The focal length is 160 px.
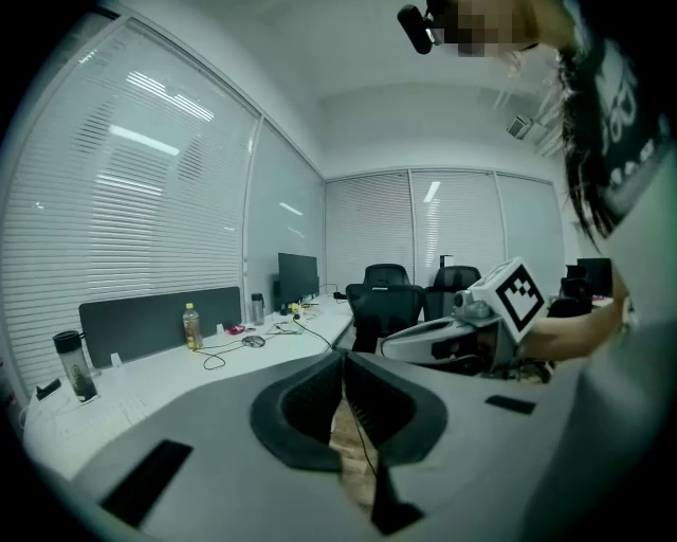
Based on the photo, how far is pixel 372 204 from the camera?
2014mm

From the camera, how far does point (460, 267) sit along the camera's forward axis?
110.0cm

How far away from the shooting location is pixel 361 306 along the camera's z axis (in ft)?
3.68

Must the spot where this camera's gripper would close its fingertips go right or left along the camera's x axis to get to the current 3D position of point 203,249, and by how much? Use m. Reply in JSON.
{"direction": "left", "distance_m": 0.745}

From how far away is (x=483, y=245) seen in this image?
160.1cm

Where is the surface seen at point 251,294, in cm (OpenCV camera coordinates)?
(-61.8, 15.6, 100.4)

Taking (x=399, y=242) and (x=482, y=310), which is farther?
(x=399, y=242)

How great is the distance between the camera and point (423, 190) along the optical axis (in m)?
1.80

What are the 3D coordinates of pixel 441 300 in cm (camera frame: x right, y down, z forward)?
(77.8, 21.8, 110.7)

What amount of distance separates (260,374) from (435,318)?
1353 millimetres

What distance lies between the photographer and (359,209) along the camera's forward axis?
6.794 ft

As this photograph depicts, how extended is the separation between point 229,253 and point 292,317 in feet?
1.93

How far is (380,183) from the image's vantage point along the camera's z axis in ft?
6.47

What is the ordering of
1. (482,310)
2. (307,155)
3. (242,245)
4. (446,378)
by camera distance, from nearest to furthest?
1. (446,378)
2. (482,310)
3. (242,245)
4. (307,155)

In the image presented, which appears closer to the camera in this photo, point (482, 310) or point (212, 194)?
point (482, 310)

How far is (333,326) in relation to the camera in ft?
3.12

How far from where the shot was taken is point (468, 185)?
5.325ft

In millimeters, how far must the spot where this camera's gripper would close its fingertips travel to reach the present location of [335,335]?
782

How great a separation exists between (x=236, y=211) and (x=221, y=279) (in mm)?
452

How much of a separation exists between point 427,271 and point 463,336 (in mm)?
1925

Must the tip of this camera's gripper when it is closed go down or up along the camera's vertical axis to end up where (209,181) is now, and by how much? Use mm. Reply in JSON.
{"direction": "up", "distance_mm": 572}

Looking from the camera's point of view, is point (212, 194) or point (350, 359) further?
point (212, 194)

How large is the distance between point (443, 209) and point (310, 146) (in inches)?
76.03

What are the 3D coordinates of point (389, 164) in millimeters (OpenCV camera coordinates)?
(674, -1494, 1915)

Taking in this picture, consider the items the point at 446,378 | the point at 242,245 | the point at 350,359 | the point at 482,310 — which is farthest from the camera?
the point at 242,245

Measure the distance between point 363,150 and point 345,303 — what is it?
216.8cm

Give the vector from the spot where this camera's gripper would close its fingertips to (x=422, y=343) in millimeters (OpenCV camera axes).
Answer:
(82, 26, 46)
